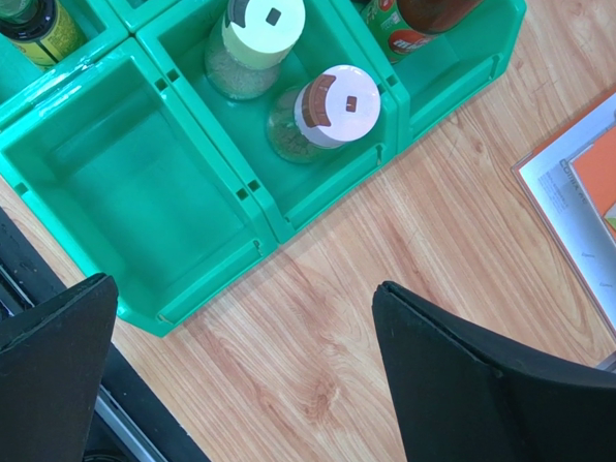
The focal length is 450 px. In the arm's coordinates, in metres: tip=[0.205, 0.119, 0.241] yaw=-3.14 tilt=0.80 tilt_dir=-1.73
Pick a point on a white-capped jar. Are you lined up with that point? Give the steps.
White-capped jar: at (253, 37)
Where the gripper would land if it went straight down: (202, 231)
Gap right in the image ~ 0.025 m
Gap up in the image ~ 0.124 m
Image right, in the arm's axes = (cos(yaw), sin(yaw)) = (cos(-3.14), sin(-3.14)) = (-1.000, -0.002)
Image up, in the arm's axes = (-sin(yaw), cos(yaw)) = (0.002, -1.000)
Move = gap right * image right + gap up * image up = 0.025 * (-1.000, -0.002) + 0.124 * (0.002, -1.000) = (-0.025, -0.124) m
New position = tip + move = (0.205, 0.119) + (-0.025, -0.124) = (0.180, -0.005) m
Distance to move = sqrt((-0.025)**2 + (-0.124)**2) = 0.126 m
Lined up (within 0.02 m)? 0.126 >= 0.02, so no
